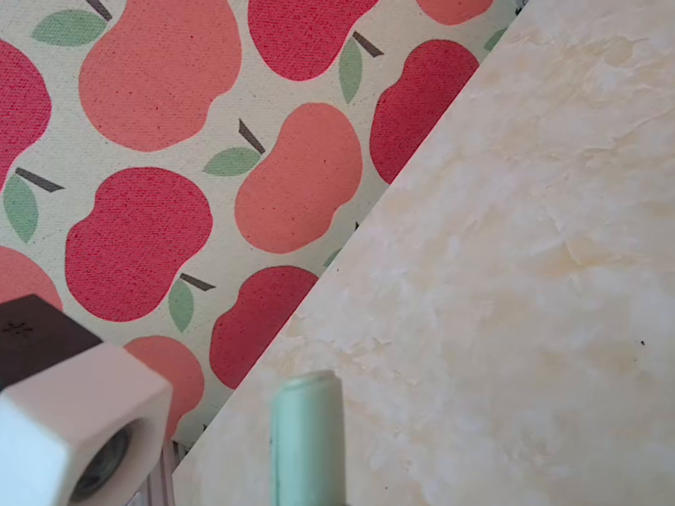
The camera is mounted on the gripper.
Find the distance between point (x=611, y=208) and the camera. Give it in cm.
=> The camera sees point (x=611, y=208) at a depth of 37.0 centimeters.
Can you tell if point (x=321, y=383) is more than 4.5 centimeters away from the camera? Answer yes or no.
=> Yes
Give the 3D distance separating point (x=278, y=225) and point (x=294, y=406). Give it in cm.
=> The actual distance between point (x=278, y=225) and point (x=294, y=406) is close to 54.8 centimeters.
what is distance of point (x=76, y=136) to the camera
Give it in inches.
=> Point (x=76, y=136) appears at a camera distance of 20.0 inches.
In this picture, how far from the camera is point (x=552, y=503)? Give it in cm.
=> The distance from the camera to point (x=552, y=503) is 29.5 centimeters.
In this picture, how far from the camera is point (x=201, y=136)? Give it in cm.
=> Point (x=201, y=136) sits 55.8 centimeters from the camera.
